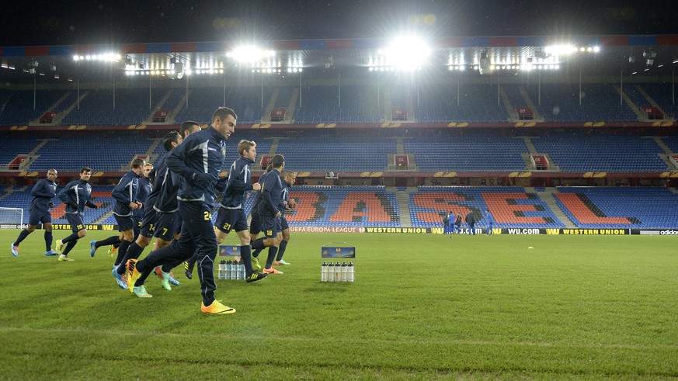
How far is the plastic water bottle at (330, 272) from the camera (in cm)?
862.5
